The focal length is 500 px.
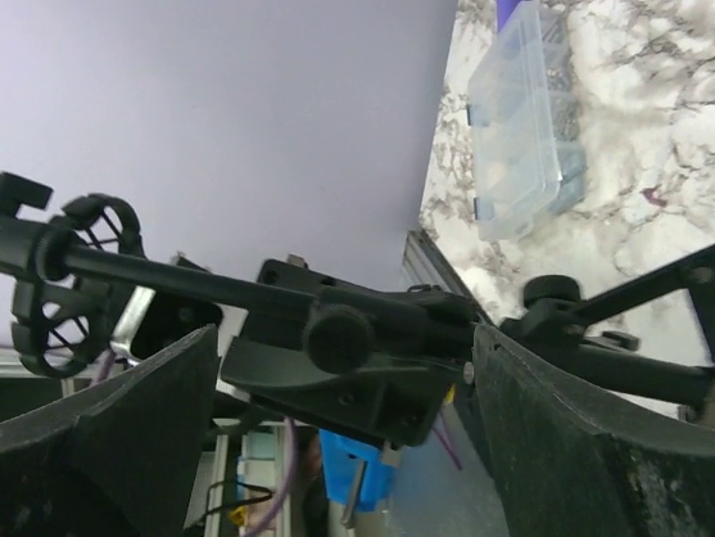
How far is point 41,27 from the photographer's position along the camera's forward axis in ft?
2.349

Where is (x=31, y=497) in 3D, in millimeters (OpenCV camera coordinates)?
(-42, 30, 65)

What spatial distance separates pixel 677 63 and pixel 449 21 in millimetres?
525

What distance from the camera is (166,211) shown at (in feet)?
2.800

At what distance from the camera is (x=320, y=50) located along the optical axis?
0.788 metres

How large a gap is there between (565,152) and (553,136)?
0.054 ft

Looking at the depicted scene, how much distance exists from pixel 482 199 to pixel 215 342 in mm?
441

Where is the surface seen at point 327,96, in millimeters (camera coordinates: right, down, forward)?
(-48, -279, 818)

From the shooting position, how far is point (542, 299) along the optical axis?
0.169 meters

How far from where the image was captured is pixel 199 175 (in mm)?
838

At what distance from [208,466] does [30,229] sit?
2.757 metres

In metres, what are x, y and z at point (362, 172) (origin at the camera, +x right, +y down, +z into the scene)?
(0.009, -0.167, 0.879)

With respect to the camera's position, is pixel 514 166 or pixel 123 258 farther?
pixel 514 166

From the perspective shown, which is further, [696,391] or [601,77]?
[601,77]

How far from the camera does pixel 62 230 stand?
0.592 ft

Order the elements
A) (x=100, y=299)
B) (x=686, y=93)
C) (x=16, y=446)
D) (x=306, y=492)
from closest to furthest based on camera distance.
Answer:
1. (x=16, y=446)
2. (x=100, y=299)
3. (x=686, y=93)
4. (x=306, y=492)

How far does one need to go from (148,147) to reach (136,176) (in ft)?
0.176

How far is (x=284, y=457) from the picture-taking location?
9.174 ft

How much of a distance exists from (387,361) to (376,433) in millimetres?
60

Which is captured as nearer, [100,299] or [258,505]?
[100,299]

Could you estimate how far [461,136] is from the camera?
721 millimetres

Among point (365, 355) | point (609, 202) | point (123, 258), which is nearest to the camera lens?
point (365, 355)

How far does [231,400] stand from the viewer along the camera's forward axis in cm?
31.1
